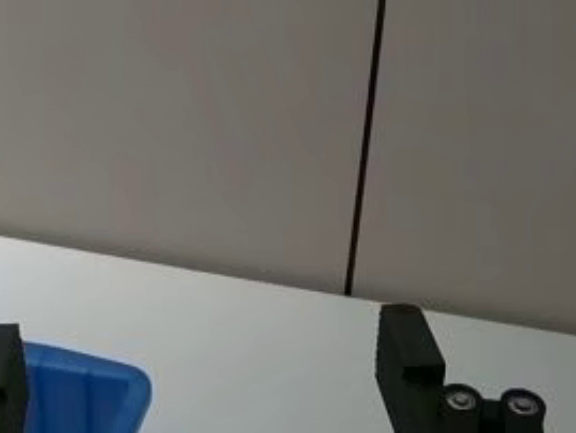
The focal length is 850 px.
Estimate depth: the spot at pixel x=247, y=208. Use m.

0.549 m

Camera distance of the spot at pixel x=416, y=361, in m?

0.166 m

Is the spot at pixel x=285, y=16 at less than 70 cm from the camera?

Yes

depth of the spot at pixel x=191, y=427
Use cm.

44.8 cm

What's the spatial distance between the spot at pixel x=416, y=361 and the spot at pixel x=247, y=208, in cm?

38.8 cm

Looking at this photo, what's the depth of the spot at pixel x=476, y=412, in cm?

15.9 cm

